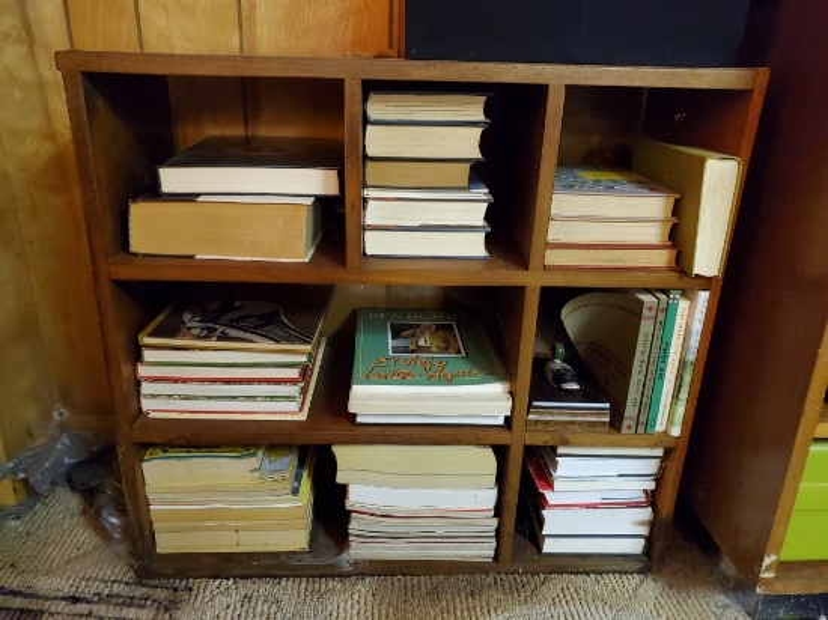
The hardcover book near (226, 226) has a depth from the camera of 121 centimetres.
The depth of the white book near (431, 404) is 128 centimetres.
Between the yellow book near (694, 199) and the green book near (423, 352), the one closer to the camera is the yellow book.
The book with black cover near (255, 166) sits 120 centimetres from the camera.
